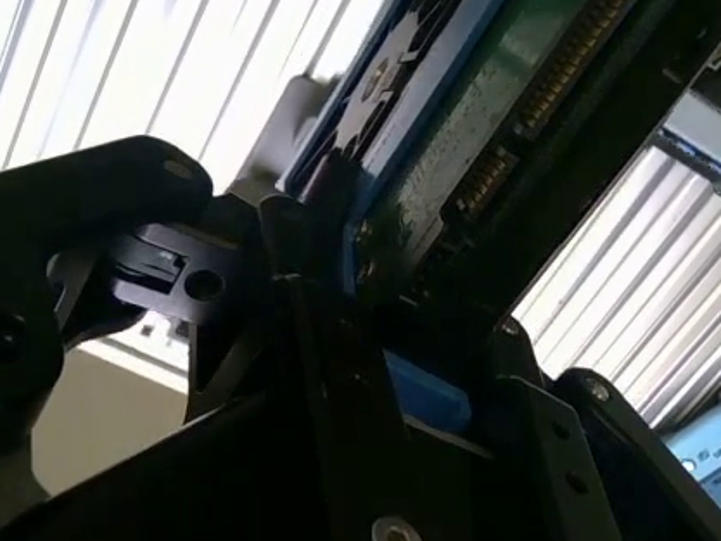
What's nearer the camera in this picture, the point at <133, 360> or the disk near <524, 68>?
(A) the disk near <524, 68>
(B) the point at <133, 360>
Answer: A
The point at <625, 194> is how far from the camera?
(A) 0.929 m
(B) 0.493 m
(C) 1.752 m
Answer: B
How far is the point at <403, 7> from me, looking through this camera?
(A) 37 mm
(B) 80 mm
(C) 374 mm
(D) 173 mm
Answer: D
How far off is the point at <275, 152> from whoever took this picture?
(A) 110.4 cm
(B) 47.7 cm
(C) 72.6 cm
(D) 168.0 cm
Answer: B
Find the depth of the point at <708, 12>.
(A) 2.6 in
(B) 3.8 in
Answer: B
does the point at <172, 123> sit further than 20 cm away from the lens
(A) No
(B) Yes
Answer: B
